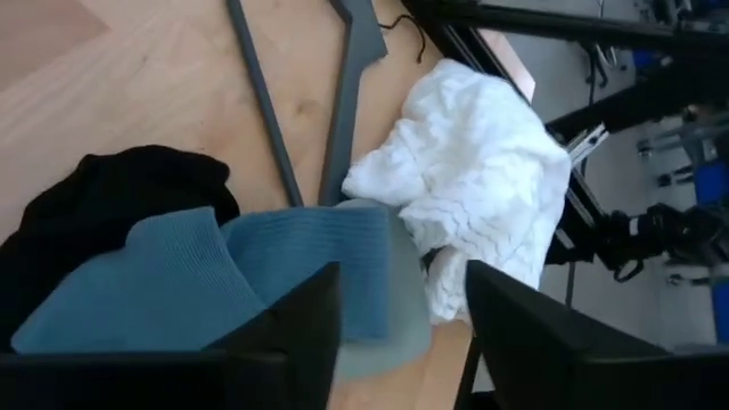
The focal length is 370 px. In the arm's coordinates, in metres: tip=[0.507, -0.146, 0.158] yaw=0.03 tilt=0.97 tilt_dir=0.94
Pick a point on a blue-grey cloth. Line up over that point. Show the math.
Blue-grey cloth: at (168, 292)
Where the gripper would land: (252, 302)
Offset right in the picture ≈ -0.037 m
Offset up in the picture ≈ 0.003 m
Picture right, in the arm's axes = (cos(yaw), sin(yaw)) = (cos(0.03), sin(0.03)) = (1.000, 0.030)
Picture up, in the arm's axes = (-sin(yaw), cos(yaw)) = (-0.030, 1.000)
Move = offset right * picture right + offset up * picture up = -0.037 * (1.000, 0.030) + 0.003 * (-0.030, 1.000) = (-0.037, 0.002) m
Target = tip + move = (0.507, -0.146) + (-0.037, 0.002) = (0.470, -0.144) m
Distance to move = sqrt((-0.037)^2 + 0.002^2) = 0.037 m
Lined up already (within 0.02 m)? 0.037 >= 0.02, so no
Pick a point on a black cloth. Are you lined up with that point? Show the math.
Black cloth: at (142, 182)
Where the gripper would land: (252, 302)
Offset right in the picture ≈ -0.054 m
Offset up in the picture ≈ 0.057 m
Picture right, in the arm's axes = (cos(yaw), sin(yaw)) = (cos(0.03), sin(0.03)) = (1.000, 0.030)
Picture up, in the arm's axes = (-sin(yaw), cos(yaw)) = (-0.030, 1.000)
Move = offset right * picture right + offset up * picture up = -0.054 * (1.000, 0.030) + 0.057 * (-0.030, 1.000) = (-0.056, 0.055) m
Target = tip + move = (0.507, -0.146) + (-0.056, 0.055) = (0.451, -0.091) m
Distance to move = sqrt((-0.056)^2 + 0.055^2) = 0.078 m
Lined up (within 0.02 m)? 0.078 >= 0.02, so no
